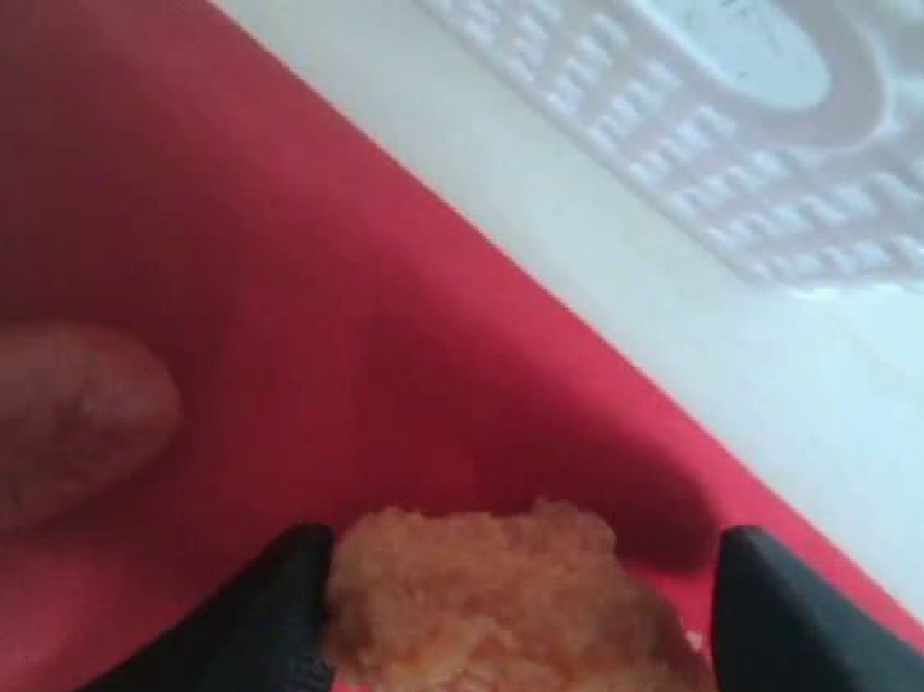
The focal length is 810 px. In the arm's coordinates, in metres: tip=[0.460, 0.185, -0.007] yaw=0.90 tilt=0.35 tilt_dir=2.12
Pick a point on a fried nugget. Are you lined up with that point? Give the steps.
Fried nugget: pixel (509, 630)
Going straight down, the gripper lands at: (532, 588)
Offset right in the image ~ -0.005 m
Offset up in the image ~ -0.002 m
Image right, in the arm's axes = (cos(yaw), sin(yaw)) = (cos(0.90), sin(0.90)) = (0.622, 0.783)
Image up, in the arm's axes = (-sin(yaw), cos(yaw)) = (-0.783, 0.622)
Move = offset right * image right + offset up * image up = -0.005 * (0.622, 0.783) + (-0.002) * (-0.783, 0.622) = (-0.002, -0.005) m
Target = tip + move = (0.460, 0.185) + (-0.002, -0.005) = (0.458, 0.180) m
Distance to move = sqrt((-0.002)**2 + (-0.005)**2) = 0.005 m
Lined up (within 0.02 m)? 0.005 < 0.02, so yes
